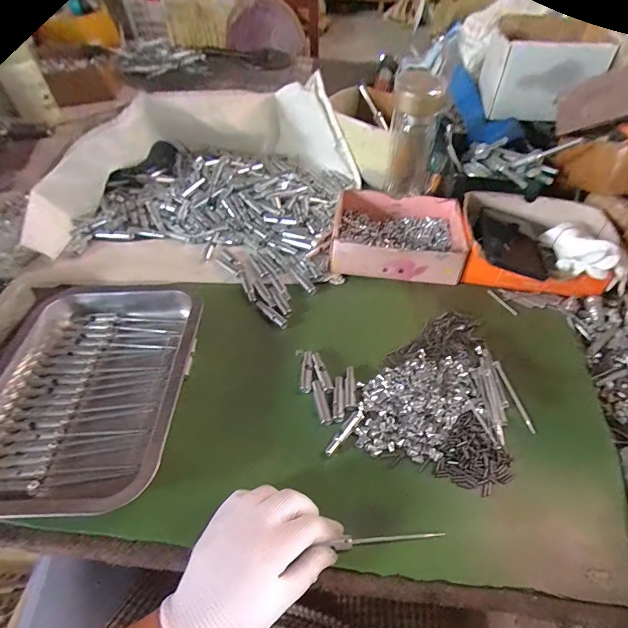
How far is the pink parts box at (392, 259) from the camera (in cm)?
52.6
